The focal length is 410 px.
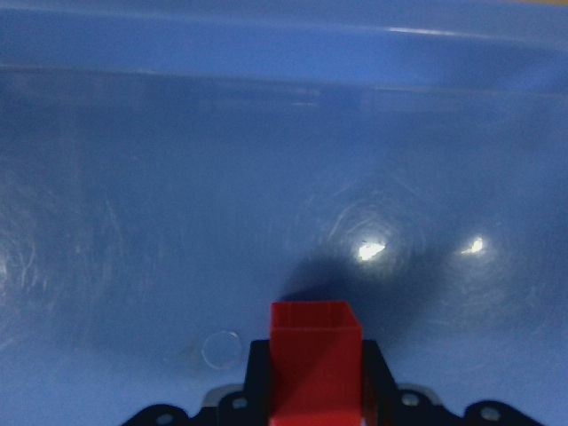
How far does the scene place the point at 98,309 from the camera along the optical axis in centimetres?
16.3

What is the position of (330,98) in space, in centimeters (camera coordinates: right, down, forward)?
(1.7, -4.6, 16.4)

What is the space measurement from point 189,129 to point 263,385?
0.10 meters

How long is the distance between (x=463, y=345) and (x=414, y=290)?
0.04 m

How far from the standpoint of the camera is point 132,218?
6.33 inches

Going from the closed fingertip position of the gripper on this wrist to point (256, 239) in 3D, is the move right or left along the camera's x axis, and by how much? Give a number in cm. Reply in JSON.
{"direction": "left", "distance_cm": 2.4}

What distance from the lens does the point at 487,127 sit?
173mm

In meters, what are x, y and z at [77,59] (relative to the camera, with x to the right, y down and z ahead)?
(-0.076, -0.056, 0.148)

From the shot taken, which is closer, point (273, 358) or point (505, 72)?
point (273, 358)

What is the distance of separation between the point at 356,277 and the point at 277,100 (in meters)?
0.08

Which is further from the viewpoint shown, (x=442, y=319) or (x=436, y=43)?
(x=442, y=319)

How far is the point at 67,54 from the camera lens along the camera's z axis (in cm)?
14.6

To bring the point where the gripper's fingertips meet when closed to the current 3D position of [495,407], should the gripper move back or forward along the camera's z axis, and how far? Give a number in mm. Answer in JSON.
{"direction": "back", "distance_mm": 56}

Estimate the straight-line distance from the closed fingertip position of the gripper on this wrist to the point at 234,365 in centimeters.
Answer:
3.6

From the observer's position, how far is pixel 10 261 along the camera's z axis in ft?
0.52

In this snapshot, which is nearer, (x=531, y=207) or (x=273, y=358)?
(x=273, y=358)

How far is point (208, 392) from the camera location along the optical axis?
167mm

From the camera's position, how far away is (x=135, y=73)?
6.04 inches

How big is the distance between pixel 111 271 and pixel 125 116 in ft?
0.20

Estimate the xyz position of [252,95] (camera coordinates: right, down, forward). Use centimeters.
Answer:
(-1.4, -4.6, 16.1)

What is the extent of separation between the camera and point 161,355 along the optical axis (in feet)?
0.55

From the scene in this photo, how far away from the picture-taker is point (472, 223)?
0.579 ft

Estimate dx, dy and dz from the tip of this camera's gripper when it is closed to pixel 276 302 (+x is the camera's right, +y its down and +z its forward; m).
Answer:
(-0.017, -0.021, 0.010)

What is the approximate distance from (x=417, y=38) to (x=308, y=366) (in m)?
0.12

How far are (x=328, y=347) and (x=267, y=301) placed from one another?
0.123ft
